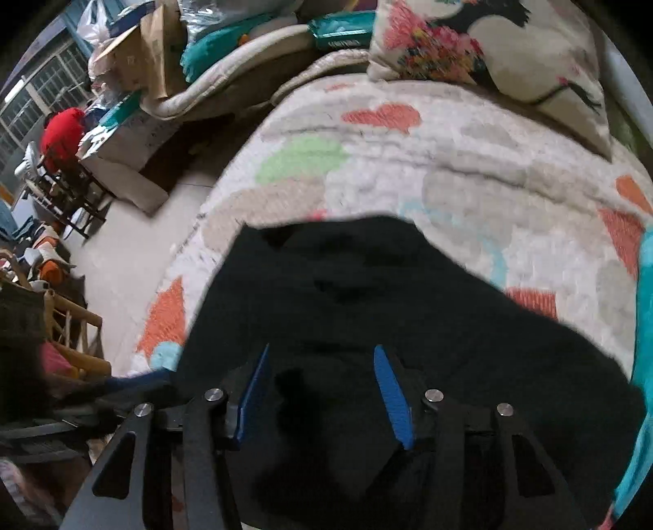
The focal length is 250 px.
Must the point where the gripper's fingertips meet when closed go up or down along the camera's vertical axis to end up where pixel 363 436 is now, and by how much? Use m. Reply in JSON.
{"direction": "down", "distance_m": 0.045}

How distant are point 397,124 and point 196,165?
109.3 centimetres

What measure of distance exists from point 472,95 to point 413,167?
0.576 ft

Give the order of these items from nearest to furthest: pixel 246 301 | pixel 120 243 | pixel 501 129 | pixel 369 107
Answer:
pixel 246 301, pixel 501 129, pixel 369 107, pixel 120 243

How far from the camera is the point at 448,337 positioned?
0.126m

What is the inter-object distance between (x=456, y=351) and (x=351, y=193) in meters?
0.153

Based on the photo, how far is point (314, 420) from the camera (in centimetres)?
12.3

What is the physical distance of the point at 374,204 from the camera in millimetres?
200

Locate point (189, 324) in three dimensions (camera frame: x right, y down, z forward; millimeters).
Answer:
(-119, 38, 199)

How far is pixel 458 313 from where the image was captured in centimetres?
12.9

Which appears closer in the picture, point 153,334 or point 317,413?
point 317,413

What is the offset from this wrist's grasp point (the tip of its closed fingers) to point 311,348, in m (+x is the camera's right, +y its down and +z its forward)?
(-0.008, 0.002, 0.013)

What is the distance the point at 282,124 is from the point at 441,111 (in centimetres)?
20.7

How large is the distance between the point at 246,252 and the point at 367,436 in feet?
0.482

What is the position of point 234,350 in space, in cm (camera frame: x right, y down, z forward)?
(-5.8, 4.5, 15.4)

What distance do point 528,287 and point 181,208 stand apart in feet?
3.568

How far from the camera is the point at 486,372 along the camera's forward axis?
111 millimetres

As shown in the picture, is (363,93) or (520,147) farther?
(363,93)

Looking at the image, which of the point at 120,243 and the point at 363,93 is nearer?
the point at 363,93

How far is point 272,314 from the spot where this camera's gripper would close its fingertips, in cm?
4.4

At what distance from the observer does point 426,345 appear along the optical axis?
12.8 cm

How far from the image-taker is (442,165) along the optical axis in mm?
195

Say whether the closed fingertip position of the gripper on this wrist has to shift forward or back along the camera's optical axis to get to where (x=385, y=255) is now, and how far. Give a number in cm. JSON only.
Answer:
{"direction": "forward", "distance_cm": 2.4}

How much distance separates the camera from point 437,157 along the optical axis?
7.75 inches

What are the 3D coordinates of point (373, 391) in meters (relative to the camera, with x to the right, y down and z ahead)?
(0.027, 0.059, 0.123)

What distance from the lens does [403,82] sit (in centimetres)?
25.8

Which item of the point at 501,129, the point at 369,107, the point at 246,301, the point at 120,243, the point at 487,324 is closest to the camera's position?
the point at 487,324
